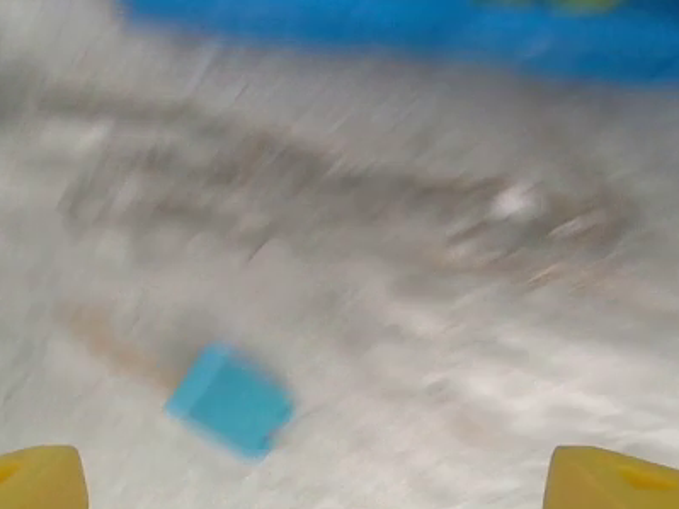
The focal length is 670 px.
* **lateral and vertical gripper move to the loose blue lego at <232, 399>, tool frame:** Left by 32 millimetres / down by 107 millimetres
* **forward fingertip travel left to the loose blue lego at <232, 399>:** 147 millimetres
